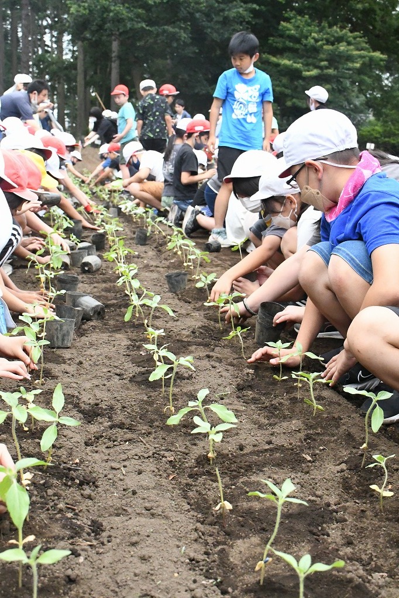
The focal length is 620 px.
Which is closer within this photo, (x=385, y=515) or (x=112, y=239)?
(x=385, y=515)

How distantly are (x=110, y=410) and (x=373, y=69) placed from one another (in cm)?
2331

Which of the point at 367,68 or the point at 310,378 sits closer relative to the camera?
the point at 310,378

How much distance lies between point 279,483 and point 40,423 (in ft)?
3.07

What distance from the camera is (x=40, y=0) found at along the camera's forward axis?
1441 inches

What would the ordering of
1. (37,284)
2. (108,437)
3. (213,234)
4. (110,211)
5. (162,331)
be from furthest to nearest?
(110,211), (213,234), (37,284), (162,331), (108,437)

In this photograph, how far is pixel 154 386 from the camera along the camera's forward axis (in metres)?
2.78

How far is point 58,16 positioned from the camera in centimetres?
3519

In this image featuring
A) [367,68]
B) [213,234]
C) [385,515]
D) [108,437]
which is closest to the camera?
[385,515]

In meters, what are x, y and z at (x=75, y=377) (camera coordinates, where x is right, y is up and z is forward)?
(-0.57, -0.36, 2.87)

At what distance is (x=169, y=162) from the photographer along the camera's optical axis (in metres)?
7.51

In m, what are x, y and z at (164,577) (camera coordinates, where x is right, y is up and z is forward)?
(-0.09, -0.72, 1.60)

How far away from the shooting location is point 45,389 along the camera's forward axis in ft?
8.75

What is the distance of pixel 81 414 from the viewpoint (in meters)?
2.49

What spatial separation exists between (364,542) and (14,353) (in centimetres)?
151

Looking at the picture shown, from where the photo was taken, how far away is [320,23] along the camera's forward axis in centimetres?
2305

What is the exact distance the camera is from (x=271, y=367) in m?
2.98

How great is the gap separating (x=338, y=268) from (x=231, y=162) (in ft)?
12.8

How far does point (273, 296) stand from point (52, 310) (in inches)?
50.2

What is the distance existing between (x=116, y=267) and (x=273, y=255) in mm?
1580

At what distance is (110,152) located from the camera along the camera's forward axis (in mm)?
11477

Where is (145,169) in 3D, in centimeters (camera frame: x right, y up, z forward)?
(-72, 172, 827)

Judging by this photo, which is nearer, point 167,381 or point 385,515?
point 385,515
